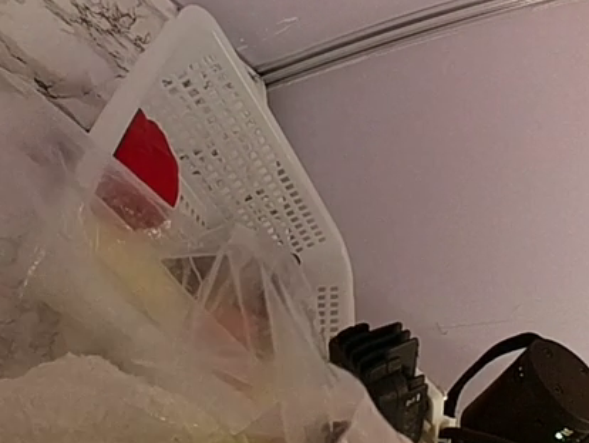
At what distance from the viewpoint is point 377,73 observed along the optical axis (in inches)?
28.68

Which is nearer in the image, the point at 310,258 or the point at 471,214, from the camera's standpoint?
the point at 310,258

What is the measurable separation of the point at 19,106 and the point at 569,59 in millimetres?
704

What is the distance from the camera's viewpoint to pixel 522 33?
64.4cm

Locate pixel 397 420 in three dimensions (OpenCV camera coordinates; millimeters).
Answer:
(34, 68, 151)

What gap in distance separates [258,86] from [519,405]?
2.078 feet

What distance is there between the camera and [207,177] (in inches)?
18.25

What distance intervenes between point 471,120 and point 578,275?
0.272m

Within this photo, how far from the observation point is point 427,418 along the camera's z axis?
16.3cm

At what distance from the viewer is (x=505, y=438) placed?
0.667 ft

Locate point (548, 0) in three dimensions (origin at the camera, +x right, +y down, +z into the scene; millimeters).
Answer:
(400, -347, 630)

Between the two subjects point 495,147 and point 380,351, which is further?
point 495,147

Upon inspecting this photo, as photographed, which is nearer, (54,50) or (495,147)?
(54,50)

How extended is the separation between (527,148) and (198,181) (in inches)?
18.04

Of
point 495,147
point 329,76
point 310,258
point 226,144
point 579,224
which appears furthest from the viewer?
point 329,76

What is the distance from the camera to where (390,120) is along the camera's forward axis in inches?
27.92

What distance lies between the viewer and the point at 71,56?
0.348m

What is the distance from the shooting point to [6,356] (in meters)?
0.241

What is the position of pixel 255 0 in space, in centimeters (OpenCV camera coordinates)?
(-5.5, -29.1, 59.1)

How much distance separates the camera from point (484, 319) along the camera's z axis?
24.17 inches

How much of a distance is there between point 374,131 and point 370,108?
0.039 m

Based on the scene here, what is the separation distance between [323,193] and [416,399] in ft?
1.928

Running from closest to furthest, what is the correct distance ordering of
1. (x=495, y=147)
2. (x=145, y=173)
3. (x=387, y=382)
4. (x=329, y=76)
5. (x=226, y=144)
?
(x=387, y=382), (x=145, y=173), (x=226, y=144), (x=495, y=147), (x=329, y=76)
